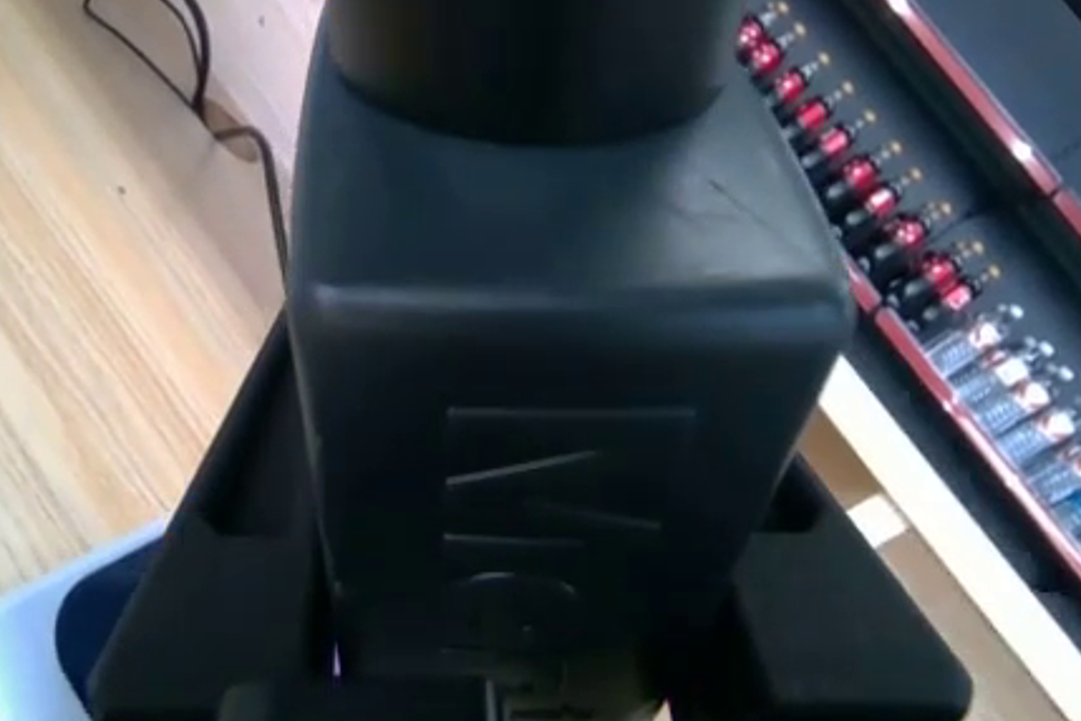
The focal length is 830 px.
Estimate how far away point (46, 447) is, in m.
0.217
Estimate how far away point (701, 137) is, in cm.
6.2
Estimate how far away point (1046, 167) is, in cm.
159.4
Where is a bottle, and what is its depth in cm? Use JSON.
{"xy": [966, 344], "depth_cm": 163.1}
